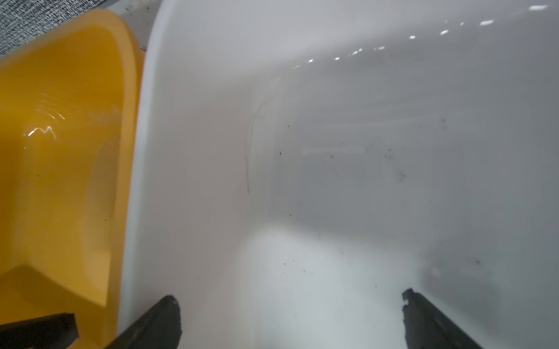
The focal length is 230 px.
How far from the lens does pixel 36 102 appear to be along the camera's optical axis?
245 mm

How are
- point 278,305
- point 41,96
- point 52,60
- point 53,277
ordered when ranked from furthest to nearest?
1. point 53,277
2. point 41,96
3. point 52,60
4. point 278,305

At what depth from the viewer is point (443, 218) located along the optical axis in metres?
0.106

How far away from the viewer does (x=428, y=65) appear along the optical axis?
0.110 metres

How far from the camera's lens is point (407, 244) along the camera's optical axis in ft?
0.370

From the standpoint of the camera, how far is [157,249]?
0.096m

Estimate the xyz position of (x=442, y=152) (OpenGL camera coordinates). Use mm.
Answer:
(78, 10, -107)

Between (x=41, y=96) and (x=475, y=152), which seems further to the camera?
(x=41, y=96)

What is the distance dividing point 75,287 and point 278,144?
0.269m

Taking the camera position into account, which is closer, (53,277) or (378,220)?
(378,220)

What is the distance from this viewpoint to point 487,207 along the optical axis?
0.321 feet

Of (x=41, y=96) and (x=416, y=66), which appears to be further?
(x=41, y=96)

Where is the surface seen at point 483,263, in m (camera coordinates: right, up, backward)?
(0.091, -0.037, -0.098)

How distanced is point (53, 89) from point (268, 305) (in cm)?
25.0

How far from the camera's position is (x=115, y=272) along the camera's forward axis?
0.091 metres

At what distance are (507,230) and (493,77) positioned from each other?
0.062 meters

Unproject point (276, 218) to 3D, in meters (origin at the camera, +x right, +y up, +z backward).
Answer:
(-0.001, -0.026, -0.146)

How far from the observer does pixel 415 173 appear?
0.112 metres

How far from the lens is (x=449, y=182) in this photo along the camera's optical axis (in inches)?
4.14

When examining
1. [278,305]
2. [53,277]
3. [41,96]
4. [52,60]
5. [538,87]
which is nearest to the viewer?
[538,87]

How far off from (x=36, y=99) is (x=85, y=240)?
13.7 cm

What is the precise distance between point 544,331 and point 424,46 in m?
0.125

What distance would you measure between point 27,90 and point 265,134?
23.7 centimetres
